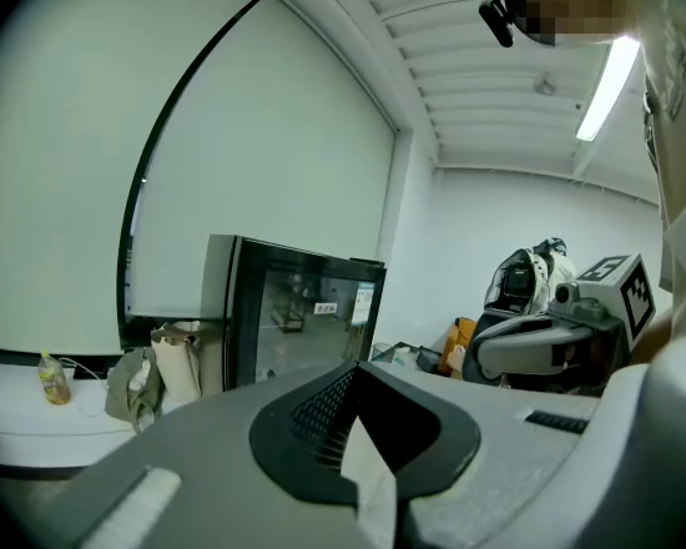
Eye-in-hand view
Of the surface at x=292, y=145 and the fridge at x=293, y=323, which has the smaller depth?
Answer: Of the surface at x=292, y=145 and the fridge at x=293, y=323, the shallower in depth is the fridge at x=293, y=323.
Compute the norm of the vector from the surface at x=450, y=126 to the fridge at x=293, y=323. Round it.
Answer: The segment joining the surface at x=450, y=126 and the fridge at x=293, y=323 has a length of 2.6m.
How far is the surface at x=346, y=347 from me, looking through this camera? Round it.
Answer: The surface at x=346, y=347 has a depth from the camera of 0.5m.
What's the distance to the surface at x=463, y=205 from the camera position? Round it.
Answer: The depth at the surface at x=463, y=205 is 2.1m.
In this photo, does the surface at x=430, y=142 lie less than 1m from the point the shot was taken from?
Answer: No
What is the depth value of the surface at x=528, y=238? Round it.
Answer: From the lens, the surface at x=528, y=238 is about 1.7m away.
